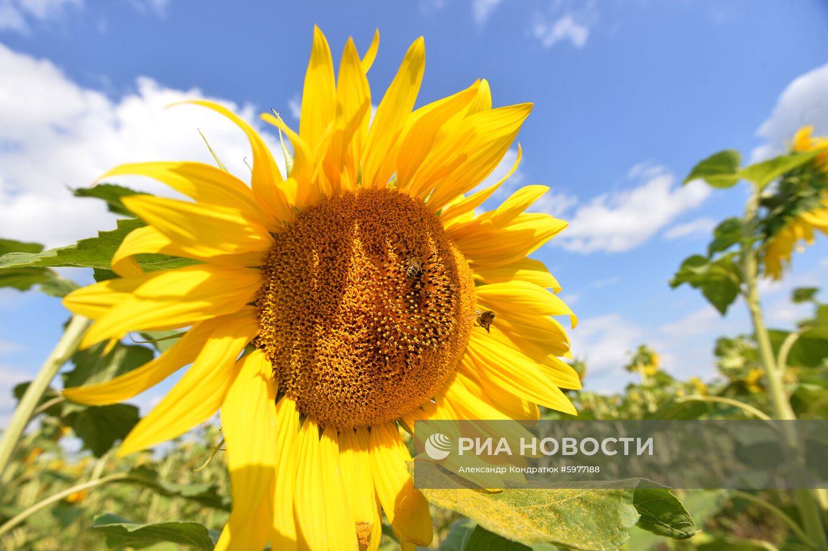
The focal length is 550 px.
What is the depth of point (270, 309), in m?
0.33
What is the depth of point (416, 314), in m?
0.36
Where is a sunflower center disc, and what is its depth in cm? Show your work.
Pixel: (365, 308)
Edge pixels: (339, 428), (390, 191)
Size in the image = √((390 - 339)² + (428 - 191)²) = 242 px
Real size ≈ 15.1 cm
Distance from the camera = focal length × real size / size in the image = 550 × 15.1 / 242 = 34.3 cm
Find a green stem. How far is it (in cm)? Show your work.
Pixel: (725, 401)
Edge pixels: (676, 399), (770, 418)
Size in the image = √((770 - 676)² + (418 - 399)²) = 96 px
Real size ≈ 12.5 cm
Distance from the camera = focal length × real size / size in the image = 550 × 12.5 / 96 = 71.6 cm
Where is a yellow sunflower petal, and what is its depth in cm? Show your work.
Pixel: (177, 300)
Edge pixels: (86, 333), (260, 275)
Size in the image = √((260 - 86)² + (333 - 275)²) = 183 px
Real size ≈ 9.3 cm
Distance from the camera = focal length × real size / size in the image = 550 × 9.3 / 183 = 28.0 cm
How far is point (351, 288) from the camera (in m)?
0.34
